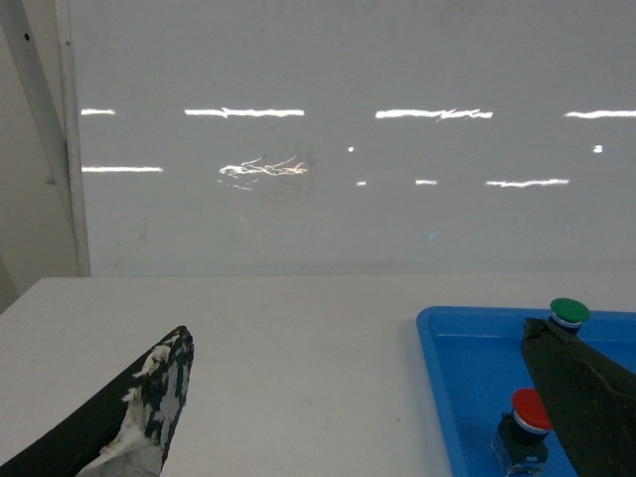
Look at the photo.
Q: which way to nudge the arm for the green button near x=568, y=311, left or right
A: right
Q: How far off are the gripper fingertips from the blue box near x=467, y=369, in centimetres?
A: 39.4
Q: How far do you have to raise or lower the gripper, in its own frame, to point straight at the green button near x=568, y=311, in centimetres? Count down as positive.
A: 20.3
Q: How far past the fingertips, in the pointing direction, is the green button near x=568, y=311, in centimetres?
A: 25.4
